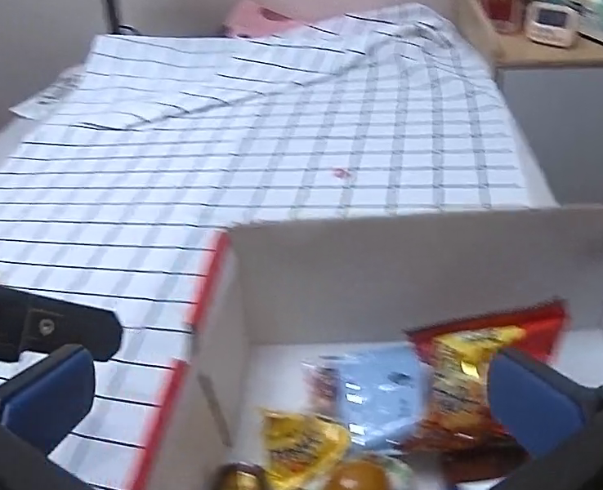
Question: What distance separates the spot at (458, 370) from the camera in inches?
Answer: 13.0

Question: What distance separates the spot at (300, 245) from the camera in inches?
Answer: 16.2

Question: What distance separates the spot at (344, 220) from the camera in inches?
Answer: 15.7

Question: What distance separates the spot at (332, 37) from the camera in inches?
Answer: 38.2

